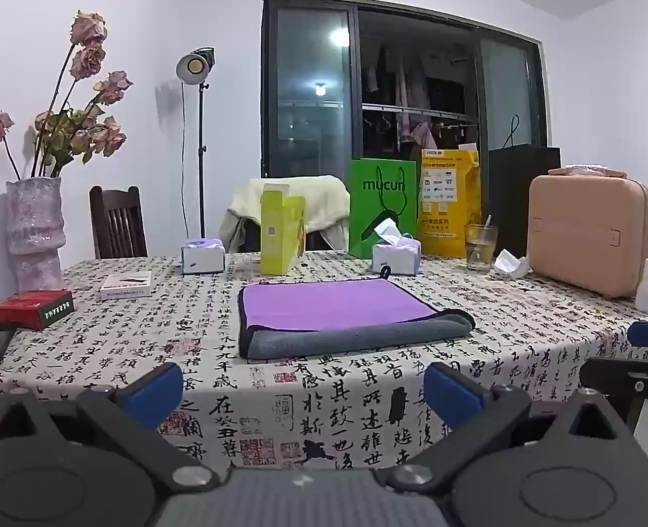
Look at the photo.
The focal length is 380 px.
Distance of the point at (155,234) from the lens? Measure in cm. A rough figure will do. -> 183 centimetres.
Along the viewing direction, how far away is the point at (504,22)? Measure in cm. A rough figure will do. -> 245 centimetres.
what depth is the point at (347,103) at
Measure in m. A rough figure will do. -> 2.49 metres.
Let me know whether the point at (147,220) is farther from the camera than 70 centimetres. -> Yep.
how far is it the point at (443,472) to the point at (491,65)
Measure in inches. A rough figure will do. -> 132 inches.
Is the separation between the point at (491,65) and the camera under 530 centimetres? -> Yep.
